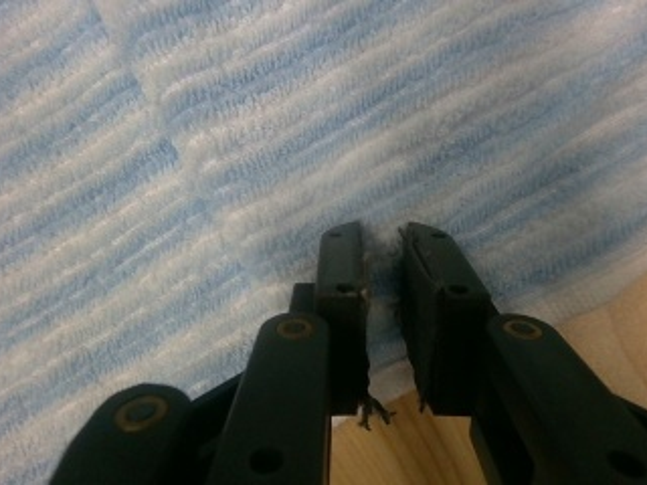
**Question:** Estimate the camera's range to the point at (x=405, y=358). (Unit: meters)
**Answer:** 0.096

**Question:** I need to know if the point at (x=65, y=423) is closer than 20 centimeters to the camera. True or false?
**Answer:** true

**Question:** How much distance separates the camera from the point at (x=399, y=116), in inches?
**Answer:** 3.8

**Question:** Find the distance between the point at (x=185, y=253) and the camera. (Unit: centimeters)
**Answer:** 10.0

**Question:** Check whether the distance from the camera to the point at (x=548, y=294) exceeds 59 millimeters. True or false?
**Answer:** true

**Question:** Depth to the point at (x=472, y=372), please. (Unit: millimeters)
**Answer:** 77

